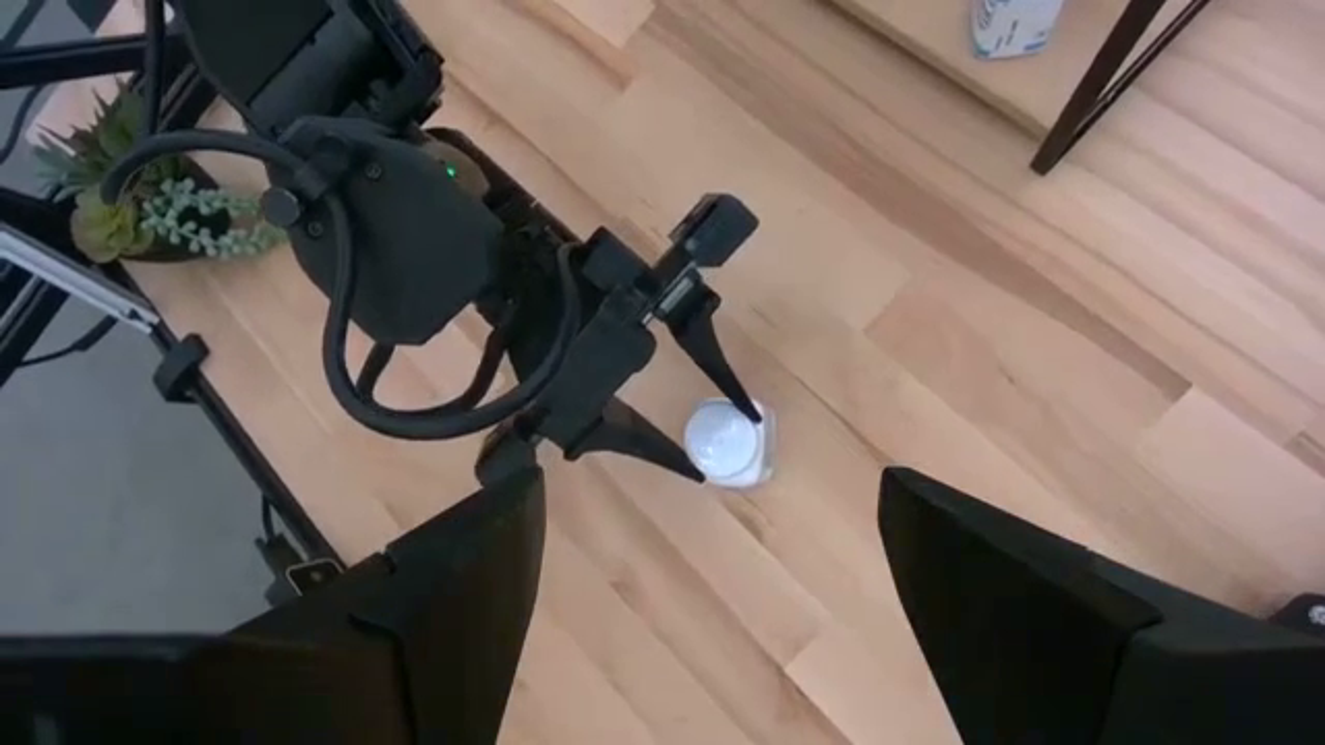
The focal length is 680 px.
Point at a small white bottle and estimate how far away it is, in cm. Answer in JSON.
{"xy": [729, 443], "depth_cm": 35.0}
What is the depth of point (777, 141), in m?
0.451
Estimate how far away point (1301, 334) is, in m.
0.354
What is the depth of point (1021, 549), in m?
0.076
